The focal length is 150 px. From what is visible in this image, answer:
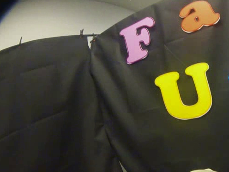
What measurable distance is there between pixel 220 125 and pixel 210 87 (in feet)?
0.729

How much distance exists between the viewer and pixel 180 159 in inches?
27.14

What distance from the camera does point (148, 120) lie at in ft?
2.731

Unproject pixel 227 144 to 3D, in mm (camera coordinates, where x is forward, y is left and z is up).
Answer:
(510, -517, -319)

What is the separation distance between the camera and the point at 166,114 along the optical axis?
2.477ft

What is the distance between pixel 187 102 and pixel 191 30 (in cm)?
43.9

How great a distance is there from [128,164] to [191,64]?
835mm

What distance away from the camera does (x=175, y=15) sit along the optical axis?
0.745 metres

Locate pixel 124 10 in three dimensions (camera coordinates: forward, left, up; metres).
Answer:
(2.215, 0.019, 1.380)

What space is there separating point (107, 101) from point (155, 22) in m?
0.625

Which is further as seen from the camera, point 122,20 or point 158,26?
point 122,20

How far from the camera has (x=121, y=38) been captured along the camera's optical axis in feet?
3.253

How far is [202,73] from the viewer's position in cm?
62.8

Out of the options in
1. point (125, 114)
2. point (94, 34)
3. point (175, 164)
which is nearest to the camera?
point (175, 164)

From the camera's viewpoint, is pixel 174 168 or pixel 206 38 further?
pixel 174 168

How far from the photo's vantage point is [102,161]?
92.8 cm

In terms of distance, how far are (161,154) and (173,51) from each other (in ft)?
2.235

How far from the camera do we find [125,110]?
93.7 cm

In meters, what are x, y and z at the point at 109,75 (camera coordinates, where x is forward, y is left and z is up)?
(1.040, 0.036, 0.076)

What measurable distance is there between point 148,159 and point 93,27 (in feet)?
5.362

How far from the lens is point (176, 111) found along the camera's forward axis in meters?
0.715

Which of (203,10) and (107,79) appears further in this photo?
(107,79)

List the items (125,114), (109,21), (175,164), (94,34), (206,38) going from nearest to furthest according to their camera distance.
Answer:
(206,38) < (175,164) < (125,114) < (94,34) < (109,21)
